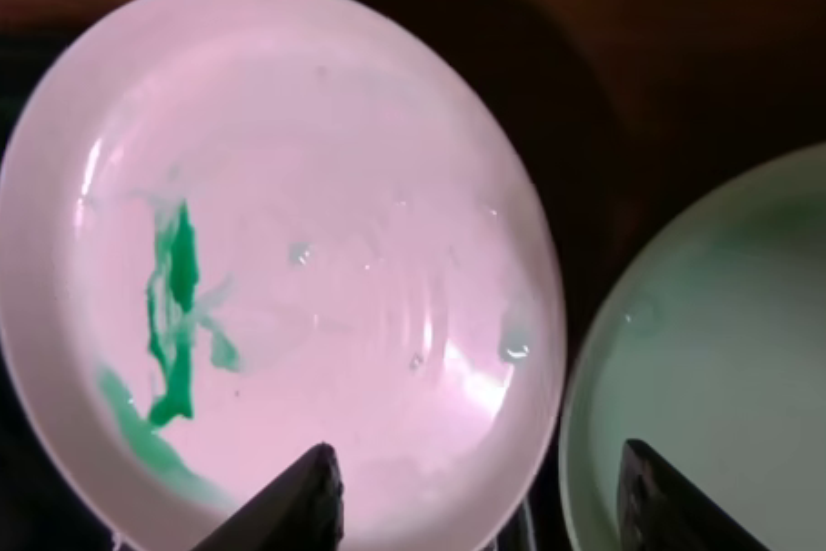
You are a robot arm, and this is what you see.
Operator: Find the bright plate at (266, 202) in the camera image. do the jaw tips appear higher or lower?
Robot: lower
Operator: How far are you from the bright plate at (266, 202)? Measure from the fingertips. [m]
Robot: 0.133
